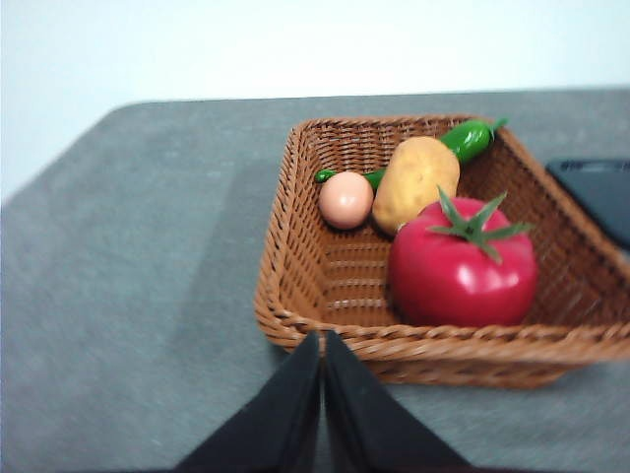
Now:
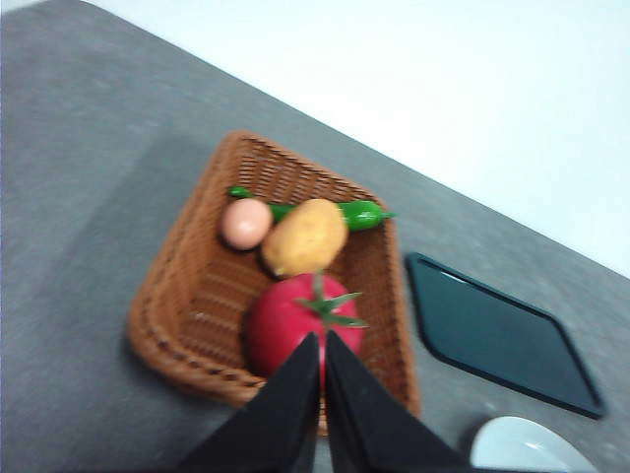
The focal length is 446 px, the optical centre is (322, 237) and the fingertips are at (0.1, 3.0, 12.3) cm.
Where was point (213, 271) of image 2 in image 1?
[334, 258]
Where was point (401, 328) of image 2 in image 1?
[578, 224]
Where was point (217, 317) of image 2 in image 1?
[357, 300]
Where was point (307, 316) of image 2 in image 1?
[451, 243]
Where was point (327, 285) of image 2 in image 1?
[460, 205]
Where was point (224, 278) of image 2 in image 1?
[349, 261]
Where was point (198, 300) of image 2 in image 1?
[330, 290]
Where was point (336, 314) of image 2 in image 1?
[486, 231]
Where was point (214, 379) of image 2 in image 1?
[373, 344]
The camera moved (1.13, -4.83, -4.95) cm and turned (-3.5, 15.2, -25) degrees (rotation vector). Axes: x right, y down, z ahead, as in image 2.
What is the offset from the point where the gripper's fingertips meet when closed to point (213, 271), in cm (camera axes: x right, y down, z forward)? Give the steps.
Same point in image 1: (334, 258)
Lens distortion: small
Corrected for the turn = (334, 258) rotated by (3.5, -15.2, 25) degrees = (213, 209)
Disparity in y = 209 - 271 = -62 px
Pixels from centre = 209 - 237 = -28 px
Depth = (focal length · move down - pixels from centre · move ahead) / disparity = (446 · (-4.83) - (-28) · (-4.95)) / (-62) = (-2154.18 - 138.6) / (-62) = -2292.78 / (-62) = 37.0 cm
Right of the camera = (x - centre x) · depth / focal length = (213 - 322) · 37.0 / 446 = -9.0 cm
Down from the camera = (y - centre y) · depth / focal length = (271 - 237) · 37.0 / 446 = 2.8 cm
From the fingertips = (right, down, depth) - fingertips = (-9.0, 2.8, 37.0) - (0.1, 3.0, 12.3) = (-9.1, -0.2, 24.7) cm
Between the fingers? no
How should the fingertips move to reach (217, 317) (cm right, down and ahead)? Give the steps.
Same point in image 1: (357, 300)
Lens distortion: small
Corrected for the turn = (357, 300) rotated by (3.5, -15.2, 25) degrees = (217, 257)
Disparity in y = 257 - 317 = -60 px
Pixels from centre = 257 - 237 = 20 px
Depth = (focal length · move down - pixels from centre · move ahead) / disparity = (446 · (-4.83) - 20 · (-4.95)) / (-60) = (-2154.18 - (-99)) / (-60) = -2055.18 / (-60) = 34.3 cm
Right of the camera = (x - centre x) · depth / focal length = (217 - 322) · 34.3 / 446 = -8.1 cm
Down from the camera = (y - centre y) · depth / focal length = (317 - 237) · 34.3 / 446 = 6.2 cm
From the fingertips = (right, down, depth) - fingertips = (-8.1, 6.2, 34.3) - (0.1, 3.0, 12.3) = (-8.2, 3.2, 22.0) cm
Between the fingers? no
